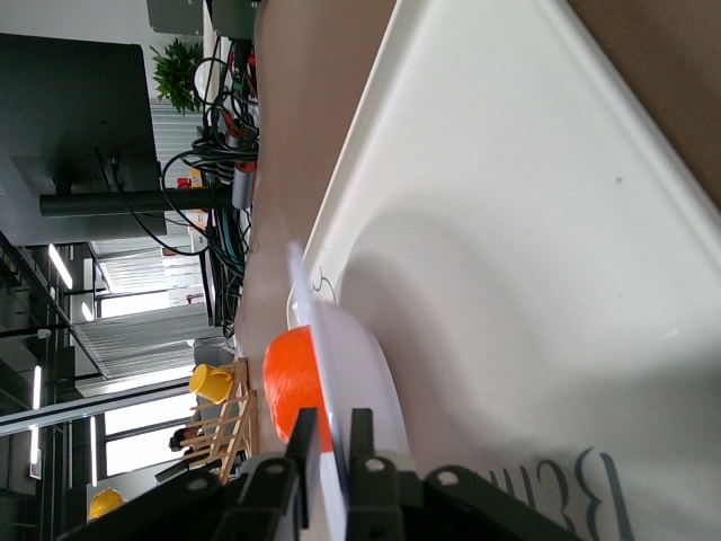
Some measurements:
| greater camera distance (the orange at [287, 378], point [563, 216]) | The orange at [287, 378] |
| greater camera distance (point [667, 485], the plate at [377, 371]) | The plate at [377, 371] |
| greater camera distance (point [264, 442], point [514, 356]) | Point [264, 442] |
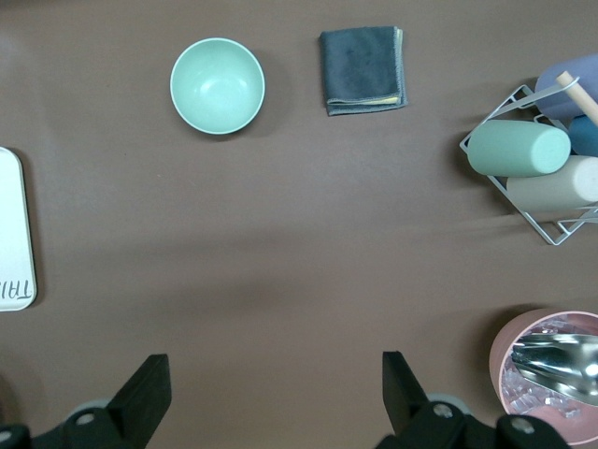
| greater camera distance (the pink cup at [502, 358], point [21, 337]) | Point [21, 337] |
